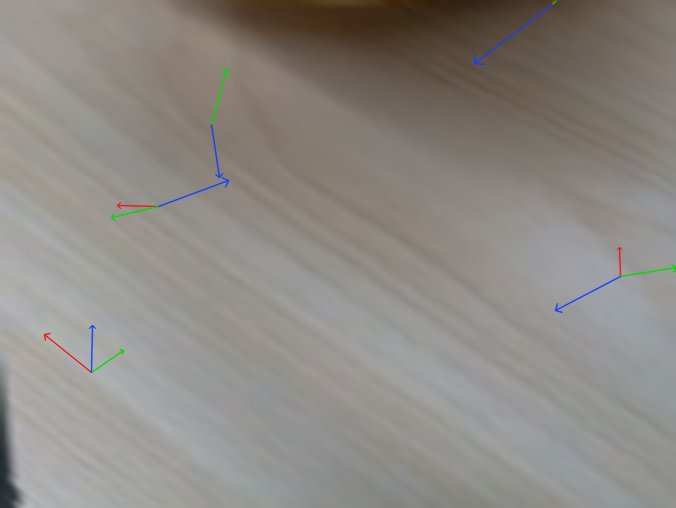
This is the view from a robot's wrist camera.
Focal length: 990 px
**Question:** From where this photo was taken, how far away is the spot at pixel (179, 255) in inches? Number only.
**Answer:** 6.8

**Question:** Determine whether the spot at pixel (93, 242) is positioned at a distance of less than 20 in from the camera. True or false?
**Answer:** True

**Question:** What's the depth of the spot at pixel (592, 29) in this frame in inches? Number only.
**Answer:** 6.8

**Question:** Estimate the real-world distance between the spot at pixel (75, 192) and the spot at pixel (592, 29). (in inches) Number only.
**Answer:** 3.8

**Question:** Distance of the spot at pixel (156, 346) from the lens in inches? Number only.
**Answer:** 6.5

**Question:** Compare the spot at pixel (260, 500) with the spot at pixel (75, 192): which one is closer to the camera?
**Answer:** spot at pixel (260, 500)

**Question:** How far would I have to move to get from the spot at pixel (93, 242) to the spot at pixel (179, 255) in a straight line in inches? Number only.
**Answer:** 0.6

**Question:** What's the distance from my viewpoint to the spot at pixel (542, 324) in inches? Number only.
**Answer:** 6.2

